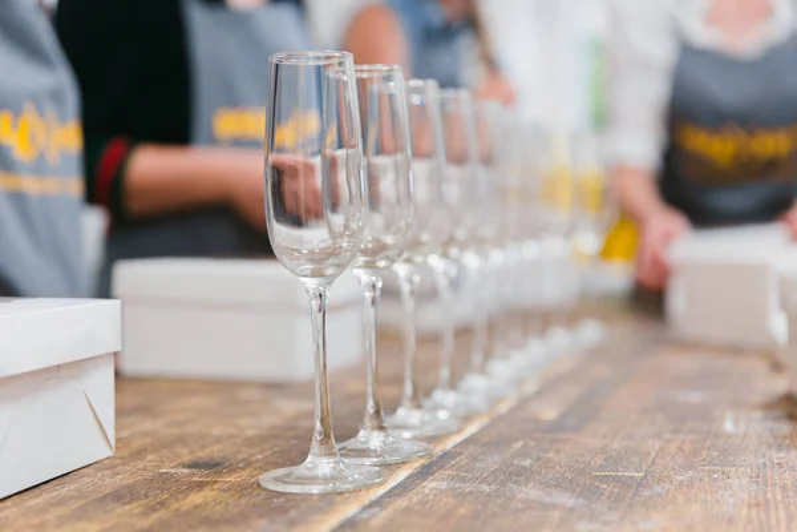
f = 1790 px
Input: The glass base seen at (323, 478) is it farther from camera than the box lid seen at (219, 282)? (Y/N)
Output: N
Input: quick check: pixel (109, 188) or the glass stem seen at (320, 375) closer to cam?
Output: glass stem seen at (320, 375)
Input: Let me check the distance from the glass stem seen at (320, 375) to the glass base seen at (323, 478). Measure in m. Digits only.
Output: 0.05
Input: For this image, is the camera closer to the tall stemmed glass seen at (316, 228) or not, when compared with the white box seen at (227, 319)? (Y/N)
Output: Y
